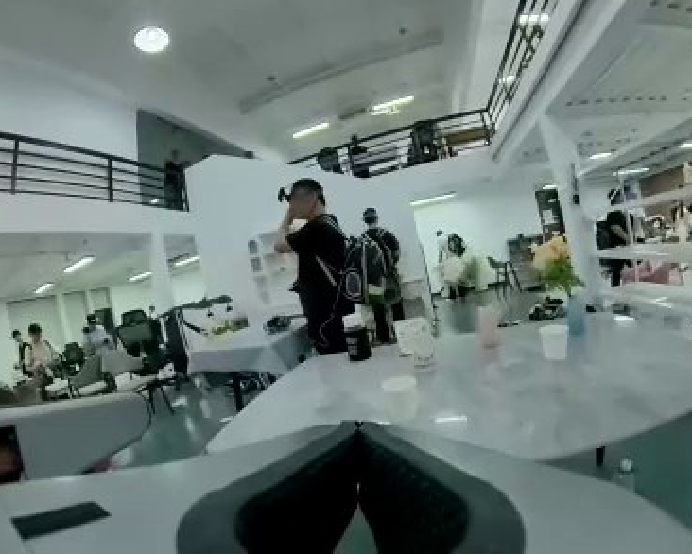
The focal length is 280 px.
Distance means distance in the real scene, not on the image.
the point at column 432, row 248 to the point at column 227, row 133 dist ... 5336 mm
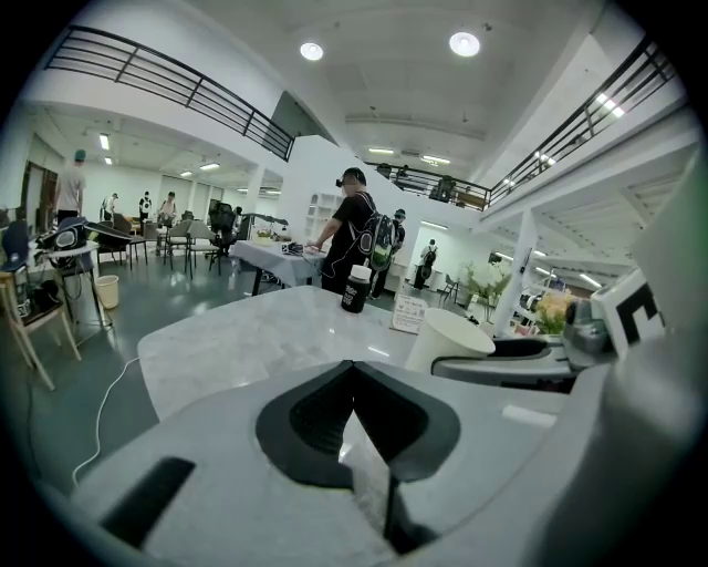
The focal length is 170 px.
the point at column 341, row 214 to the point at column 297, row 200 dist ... 3425 mm
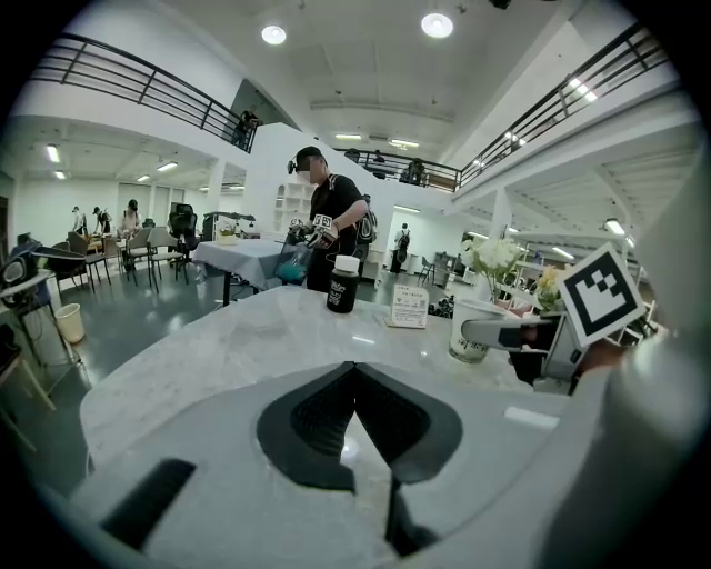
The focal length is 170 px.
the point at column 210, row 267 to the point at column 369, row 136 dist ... 6402 mm
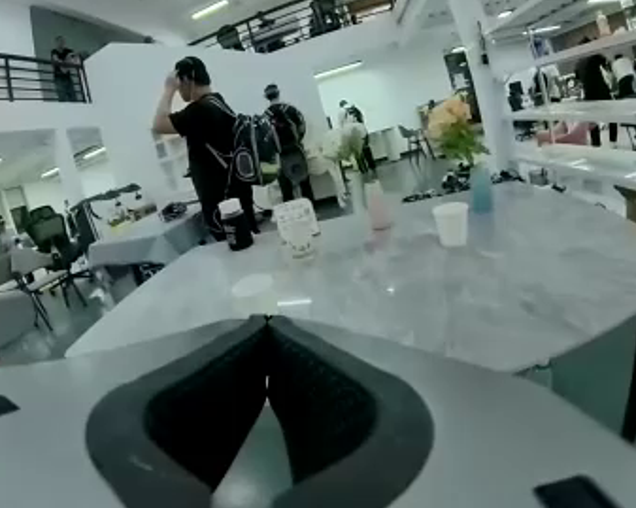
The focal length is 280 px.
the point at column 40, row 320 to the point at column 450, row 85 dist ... 7203 mm
